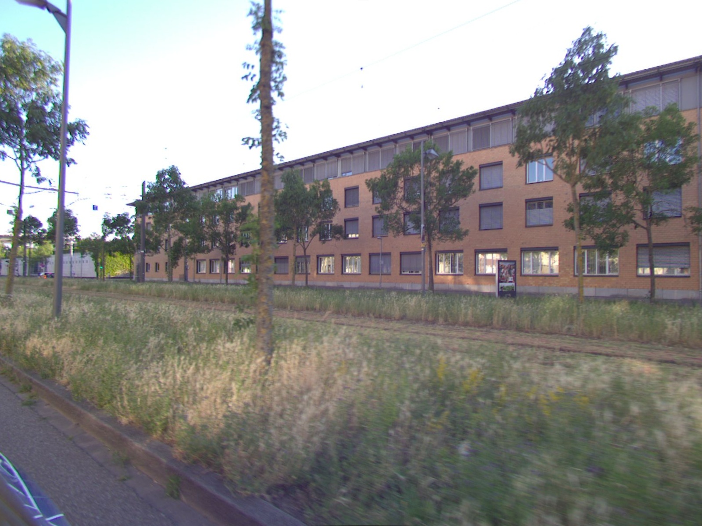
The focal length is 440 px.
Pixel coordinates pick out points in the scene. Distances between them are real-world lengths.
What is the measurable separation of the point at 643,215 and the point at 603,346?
1672 cm

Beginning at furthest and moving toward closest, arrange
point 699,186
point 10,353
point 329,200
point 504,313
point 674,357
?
point 329,200
point 699,186
point 504,313
point 674,357
point 10,353

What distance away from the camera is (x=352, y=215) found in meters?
44.0

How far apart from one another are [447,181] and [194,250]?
36.8m

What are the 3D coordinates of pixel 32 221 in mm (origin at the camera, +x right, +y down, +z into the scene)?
(-40503, -5131, 57215)

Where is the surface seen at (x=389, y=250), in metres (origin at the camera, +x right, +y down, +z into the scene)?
(3.62, -1.12, 40.73)

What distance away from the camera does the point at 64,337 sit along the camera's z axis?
24.7 feet

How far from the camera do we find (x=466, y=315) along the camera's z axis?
12.6m

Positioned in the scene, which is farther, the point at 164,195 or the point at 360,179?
the point at 360,179

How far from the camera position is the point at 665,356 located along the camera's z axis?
8.04 metres

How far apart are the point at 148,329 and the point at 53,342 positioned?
1.41 metres

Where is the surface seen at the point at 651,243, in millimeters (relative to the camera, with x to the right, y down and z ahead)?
(18708, -1215, 26600)

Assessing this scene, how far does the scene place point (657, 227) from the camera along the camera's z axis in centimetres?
2317

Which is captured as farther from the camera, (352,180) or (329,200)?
(352,180)

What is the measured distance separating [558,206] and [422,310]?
2130 cm

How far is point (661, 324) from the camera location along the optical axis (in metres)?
9.45

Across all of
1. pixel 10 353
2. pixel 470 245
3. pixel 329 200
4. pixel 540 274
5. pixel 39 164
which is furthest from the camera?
pixel 329 200

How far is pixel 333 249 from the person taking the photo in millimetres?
45871

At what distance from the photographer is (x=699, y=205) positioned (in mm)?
25030

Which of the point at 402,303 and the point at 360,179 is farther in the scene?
the point at 360,179

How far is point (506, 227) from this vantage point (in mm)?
33013

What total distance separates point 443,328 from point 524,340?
9.49 ft

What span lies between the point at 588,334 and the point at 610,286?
2096cm
